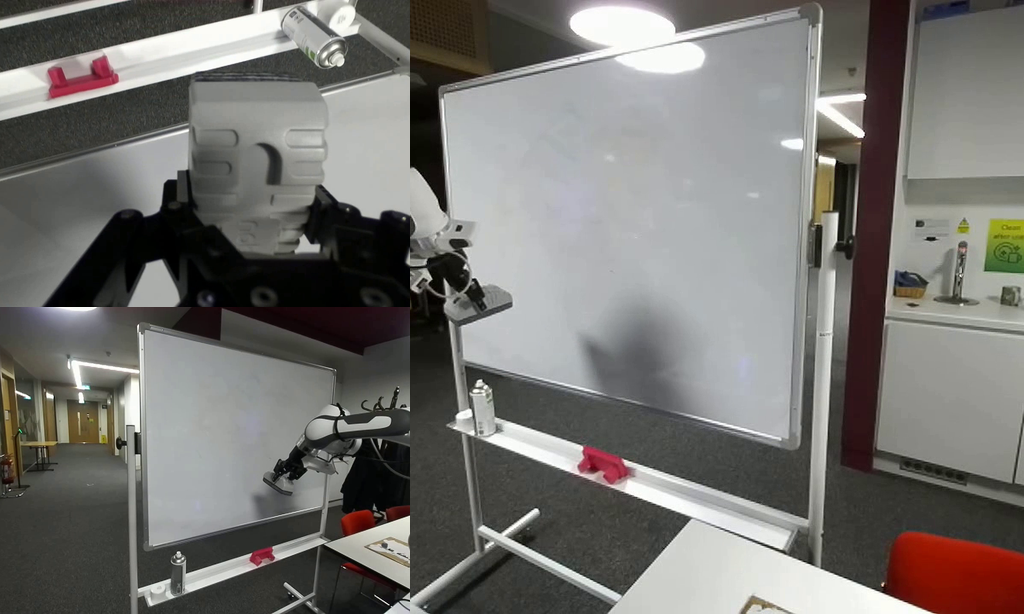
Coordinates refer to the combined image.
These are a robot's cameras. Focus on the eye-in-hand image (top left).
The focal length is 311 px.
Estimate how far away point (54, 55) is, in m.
1.484
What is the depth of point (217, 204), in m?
0.137
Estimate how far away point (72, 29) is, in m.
1.410
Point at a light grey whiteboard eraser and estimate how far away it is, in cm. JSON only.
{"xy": [256, 112], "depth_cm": 12.3}
